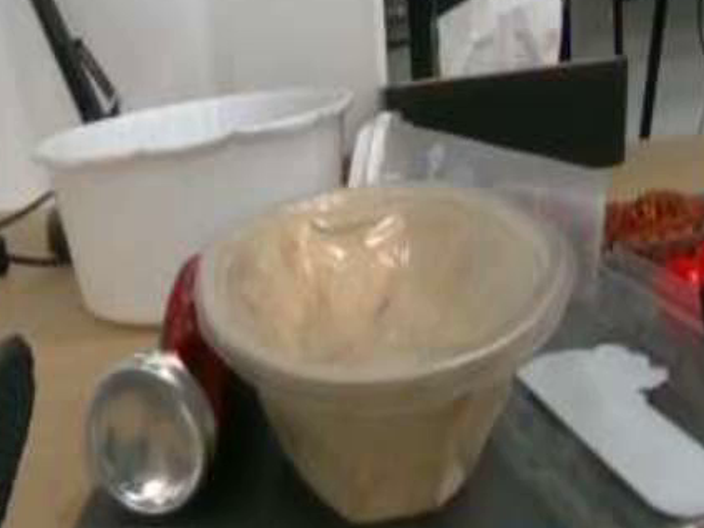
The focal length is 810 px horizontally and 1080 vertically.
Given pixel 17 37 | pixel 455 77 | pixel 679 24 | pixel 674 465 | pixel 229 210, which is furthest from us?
pixel 679 24

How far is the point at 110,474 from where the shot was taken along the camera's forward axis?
0.995 feet

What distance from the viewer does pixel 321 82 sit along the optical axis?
2.681 feet

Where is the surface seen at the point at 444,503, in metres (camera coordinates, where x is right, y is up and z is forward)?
(0.034, -0.068, 0.305)

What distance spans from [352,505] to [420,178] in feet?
0.703

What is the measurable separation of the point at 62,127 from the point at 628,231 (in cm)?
61.3

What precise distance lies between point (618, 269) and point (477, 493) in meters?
0.165

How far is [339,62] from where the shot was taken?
2.660 feet

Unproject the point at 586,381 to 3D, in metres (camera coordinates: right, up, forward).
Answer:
(0.104, -0.040, 0.369)

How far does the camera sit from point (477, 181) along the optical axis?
1.566ft

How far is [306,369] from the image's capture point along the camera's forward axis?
0.802 ft

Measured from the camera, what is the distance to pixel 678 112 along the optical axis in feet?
9.417

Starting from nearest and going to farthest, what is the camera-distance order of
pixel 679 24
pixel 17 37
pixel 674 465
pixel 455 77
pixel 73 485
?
pixel 674 465
pixel 73 485
pixel 455 77
pixel 17 37
pixel 679 24

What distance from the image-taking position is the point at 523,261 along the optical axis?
0.329 metres

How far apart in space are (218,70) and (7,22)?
231mm

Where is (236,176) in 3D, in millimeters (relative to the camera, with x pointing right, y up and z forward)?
(-69, 38, 476)

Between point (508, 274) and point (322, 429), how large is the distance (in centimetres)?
10.6

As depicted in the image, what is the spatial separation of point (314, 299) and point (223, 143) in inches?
4.42

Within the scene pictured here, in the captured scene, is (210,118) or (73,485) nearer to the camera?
(73,485)

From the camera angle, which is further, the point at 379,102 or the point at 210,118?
the point at 379,102

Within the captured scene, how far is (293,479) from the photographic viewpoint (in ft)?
1.087

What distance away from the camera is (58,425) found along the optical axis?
39.9 cm

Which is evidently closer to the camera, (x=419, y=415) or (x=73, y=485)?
(x=419, y=415)
